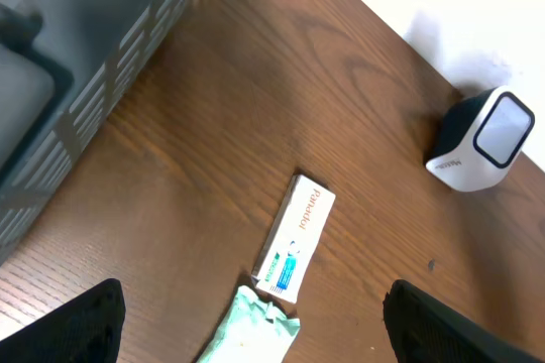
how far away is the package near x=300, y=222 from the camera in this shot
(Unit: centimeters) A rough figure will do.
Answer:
36
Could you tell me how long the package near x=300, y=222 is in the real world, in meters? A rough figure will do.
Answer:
0.13
